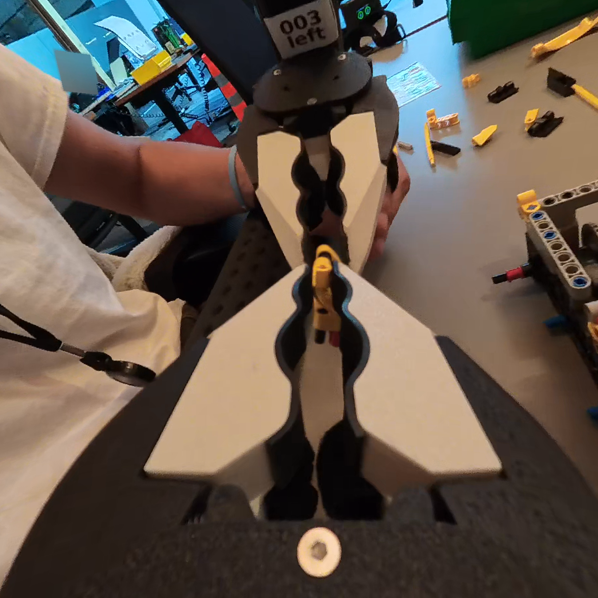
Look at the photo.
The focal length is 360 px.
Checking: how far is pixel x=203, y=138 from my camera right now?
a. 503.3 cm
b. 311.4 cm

b

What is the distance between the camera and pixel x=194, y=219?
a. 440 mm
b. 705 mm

a

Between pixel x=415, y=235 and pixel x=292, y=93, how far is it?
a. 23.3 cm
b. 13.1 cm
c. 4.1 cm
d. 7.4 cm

b

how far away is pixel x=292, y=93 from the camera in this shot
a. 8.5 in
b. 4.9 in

a

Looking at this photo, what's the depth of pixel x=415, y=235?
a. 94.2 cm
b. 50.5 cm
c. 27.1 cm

c

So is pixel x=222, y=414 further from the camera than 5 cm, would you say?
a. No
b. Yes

b

